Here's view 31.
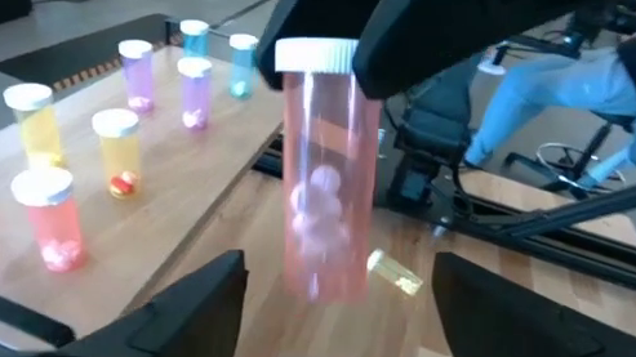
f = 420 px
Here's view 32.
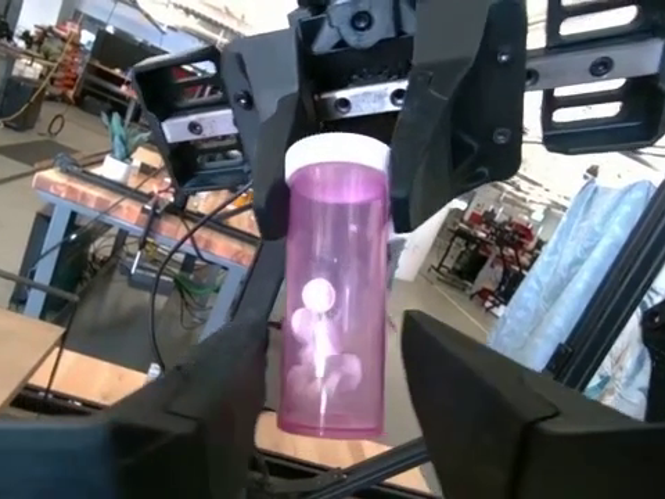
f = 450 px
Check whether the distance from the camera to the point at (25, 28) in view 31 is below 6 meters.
yes
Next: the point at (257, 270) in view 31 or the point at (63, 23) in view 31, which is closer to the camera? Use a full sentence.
Looking at the point at (257, 270) in view 31 and the point at (63, 23) in view 31, the camera sits closer to the point at (257, 270) in view 31.
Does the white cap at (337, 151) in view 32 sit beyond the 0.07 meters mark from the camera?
yes
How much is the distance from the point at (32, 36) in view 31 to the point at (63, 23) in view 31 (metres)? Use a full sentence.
In the real scene, the point at (32, 36) in view 31 and the point at (63, 23) in view 31 are separated by 0.31 meters, point to point.
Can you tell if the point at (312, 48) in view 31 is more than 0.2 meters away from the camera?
no
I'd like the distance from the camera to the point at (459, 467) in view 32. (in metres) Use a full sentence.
The camera depth at the point at (459, 467) in view 32 is 0.08 meters.
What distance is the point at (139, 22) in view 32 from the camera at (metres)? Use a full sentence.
Measured from the camera, the point at (139, 22) in view 32 is 4.55 meters away.
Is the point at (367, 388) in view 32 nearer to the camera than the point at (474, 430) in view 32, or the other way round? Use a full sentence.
Measured from the camera, the closer of the point at (474, 430) in view 32 and the point at (367, 388) in view 32 is the point at (474, 430) in view 32.
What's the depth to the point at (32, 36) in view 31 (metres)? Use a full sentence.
The camera depth at the point at (32, 36) in view 31 is 2.73 meters.
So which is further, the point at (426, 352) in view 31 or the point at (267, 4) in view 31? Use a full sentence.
Between the point at (426, 352) in view 31 and the point at (267, 4) in view 31, the one lying at greater depth is the point at (267, 4) in view 31.
